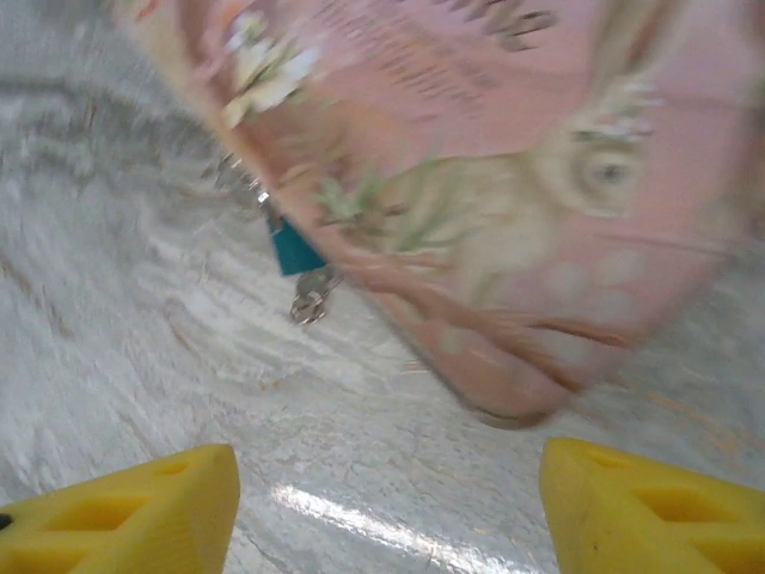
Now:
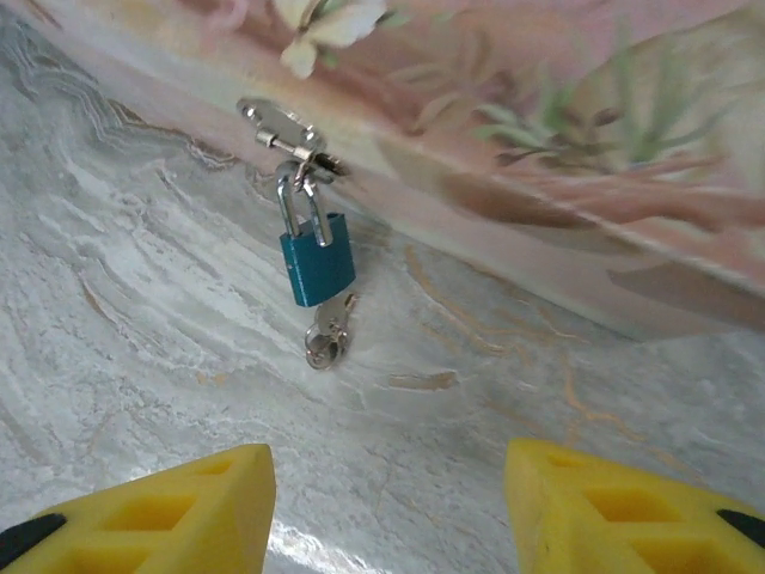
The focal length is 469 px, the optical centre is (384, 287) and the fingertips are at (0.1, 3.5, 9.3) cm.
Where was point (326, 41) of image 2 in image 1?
[253, 103]
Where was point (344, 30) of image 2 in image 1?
[266, 97]
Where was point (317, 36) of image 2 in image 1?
[249, 98]
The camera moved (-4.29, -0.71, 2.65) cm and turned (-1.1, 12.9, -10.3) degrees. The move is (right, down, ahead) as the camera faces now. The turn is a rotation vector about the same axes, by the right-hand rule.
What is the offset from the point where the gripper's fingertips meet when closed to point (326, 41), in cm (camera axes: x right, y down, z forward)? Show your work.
Match in image 1: (253, 103)
Lens distortion: small
Corrected for the turn = (253, 103) rotated by (1.1, -12.9, 10.3) degrees = (169, 43)
Parallax in x = 169 − 326 = -157 px
Pixels from centre = 169 − 384 = -215 px
Depth = (focal length × move right − pixels from centre × move ahead) ÷ parallax = (469 × (-4.29) − (-215) × 2.65) ÷ (-157) = (-2012.01 − (-569.75)) ÷ (-157) = -1442.26 ÷ (-157) = 9.2 cm
Right of the camera = (x − centre x) × depth ÷ focal length = (326 − 384) × 9.2 ÷ 469 = -1.1 cm
Down from the camera = (y − centre y) × depth ÷ focal length = (41 − 287) × 9.2 ÷ 469 = -4.8 cm
From the fingertips = (right, down, depth) − fingertips = (-1.1, -4.8, 9.2) − (0.1, 3.5, 9.3) = (-1.2, -8.3, -0.1) cm
Between the fingers? no
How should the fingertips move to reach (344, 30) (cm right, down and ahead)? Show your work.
Match in image 1: (266, 97)
Lens distortion: small
Corrected for the turn = (266, 97) rotated by (1.1, -12.9, 10.3) degrees = (186, 41)
Parallax in x = 186 − 344 = -158 px
Pixels from centre = 186 − 384 = -198 px
Depth = (focal length × move right − pixels from centre × move ahead) ÷ parallax = (469 × (-4.29) − (-198) × 2.65) ÷ (-158) = (-2012.01 − (-524.7)) ÷ (-158) = -1487.31 ÷ (-158) = 9.4 cm
Right of the camera = (x − centre x) × depth ÷ focal length = (344 − 384) × 9.4 ÷ 469 = -0.8 cm
Down from the camera = (y − centre y) × depth ÷ focal length = (30 − 287) × 9.4 ÷ 469 = -5.2 cm
From the fingertips = (right, down, depth) − fingertips = (-0.8, -5.2, 9.4) − (0.1, 3.5, 9.3) = (-0.9, -8.7, 0.1) cm
Between the fingers? no
